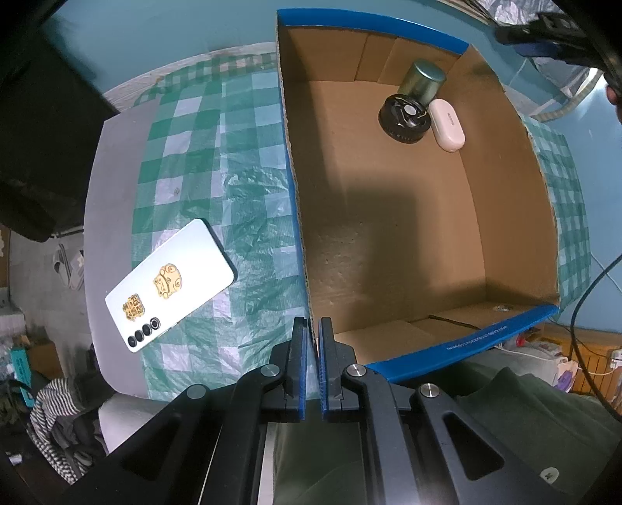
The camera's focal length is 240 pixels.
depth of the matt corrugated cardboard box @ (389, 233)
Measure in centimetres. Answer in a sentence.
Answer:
Relative to the camera, the matt corrugated cardboard box @ (389, 233) sits at a depth of 22.5 cm.
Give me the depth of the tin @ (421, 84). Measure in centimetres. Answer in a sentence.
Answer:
The range from the camera to the tin @ (421, 84) is 19.1 cm.
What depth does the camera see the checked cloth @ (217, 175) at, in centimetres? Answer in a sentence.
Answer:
The checked cloth @ (217, 175) lies at roughly 21.9 cm from the camera.
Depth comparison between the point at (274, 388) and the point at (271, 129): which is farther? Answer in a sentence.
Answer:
Comparing the point at (271, 129) and the point at (274, 388), the more distant object is the point at (271, 129).
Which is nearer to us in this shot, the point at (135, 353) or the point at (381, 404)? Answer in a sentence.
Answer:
When the point at (135, 353) and the point at (381, 404) are compared by distance to the camera, the closer is the point at (381, 404).
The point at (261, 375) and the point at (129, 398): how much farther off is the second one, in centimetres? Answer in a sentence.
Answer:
Behind the point at (261, 375), at a greater camera distance, sits the point at (129, 398), by 11.8 cm.
